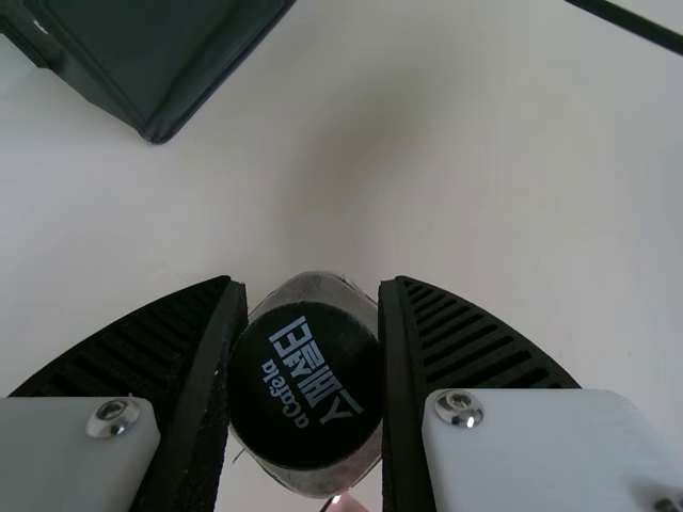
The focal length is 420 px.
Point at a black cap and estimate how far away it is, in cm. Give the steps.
Position in the image: (304, 370)
Opposite edges: (305, 303), (305, 468)
Size in the image = 468 - 303 = 165 px
Real size ~ 4.0 cm
Depth = focal length * real size / size in the image = 420 * 4.0 / 165 = 10.2 cm
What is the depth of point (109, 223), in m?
0.288
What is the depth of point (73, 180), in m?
0.298
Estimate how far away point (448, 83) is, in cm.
30.3
